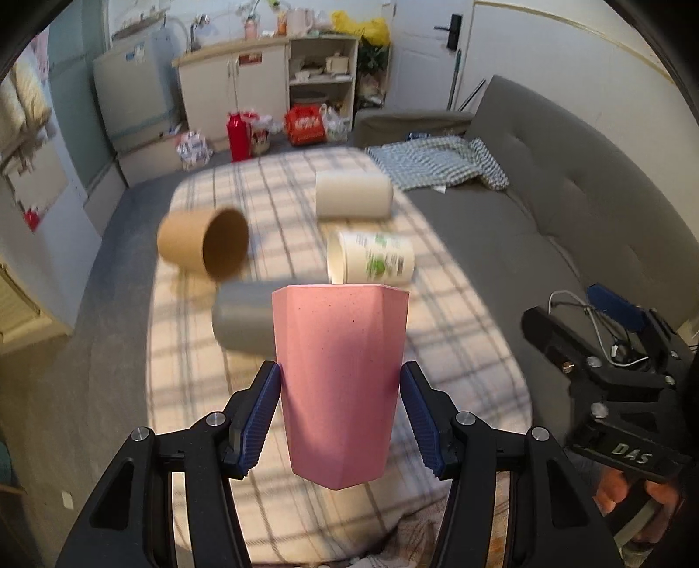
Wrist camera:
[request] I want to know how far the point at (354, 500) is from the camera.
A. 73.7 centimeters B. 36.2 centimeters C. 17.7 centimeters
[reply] C
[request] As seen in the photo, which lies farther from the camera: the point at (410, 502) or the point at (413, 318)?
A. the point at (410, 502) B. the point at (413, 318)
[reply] B
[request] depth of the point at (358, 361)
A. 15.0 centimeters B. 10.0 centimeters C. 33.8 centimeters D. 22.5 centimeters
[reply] B
